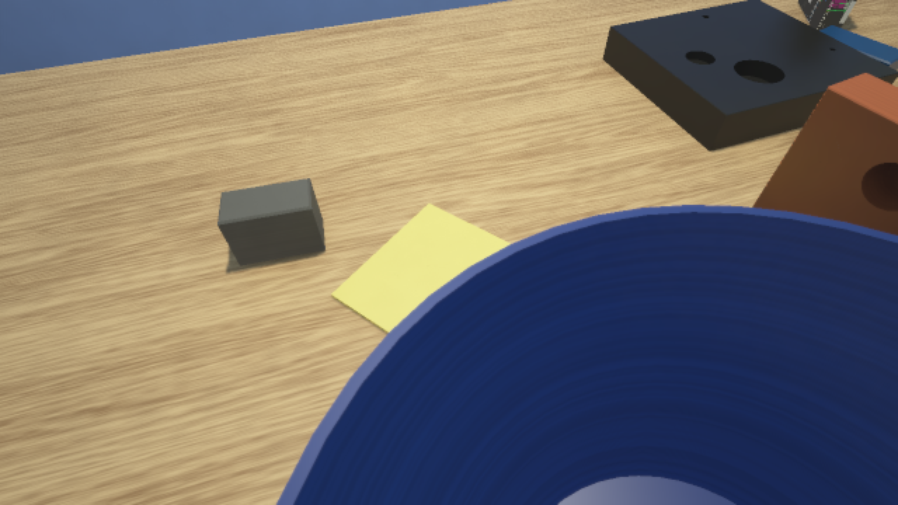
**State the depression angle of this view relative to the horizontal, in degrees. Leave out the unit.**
49

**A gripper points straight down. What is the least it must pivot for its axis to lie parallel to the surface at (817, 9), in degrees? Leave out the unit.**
0

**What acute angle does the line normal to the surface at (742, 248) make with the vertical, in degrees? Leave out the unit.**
72

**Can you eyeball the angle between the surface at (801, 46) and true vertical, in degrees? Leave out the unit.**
90

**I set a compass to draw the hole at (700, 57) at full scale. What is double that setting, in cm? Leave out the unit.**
2

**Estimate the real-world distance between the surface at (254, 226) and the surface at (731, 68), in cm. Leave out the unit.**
36

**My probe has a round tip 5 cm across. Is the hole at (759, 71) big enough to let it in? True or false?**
False.

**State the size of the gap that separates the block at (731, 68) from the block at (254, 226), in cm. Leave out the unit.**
28

